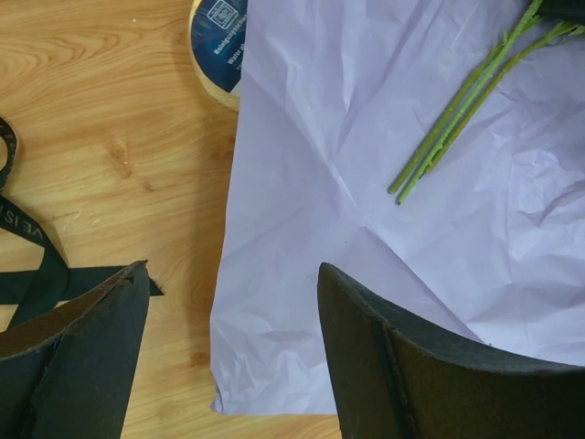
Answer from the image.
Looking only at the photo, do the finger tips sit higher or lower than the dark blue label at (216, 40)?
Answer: Lower.
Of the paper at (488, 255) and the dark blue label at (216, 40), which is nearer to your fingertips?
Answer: The dark blue label.
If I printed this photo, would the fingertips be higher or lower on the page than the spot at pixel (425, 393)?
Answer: Higher.
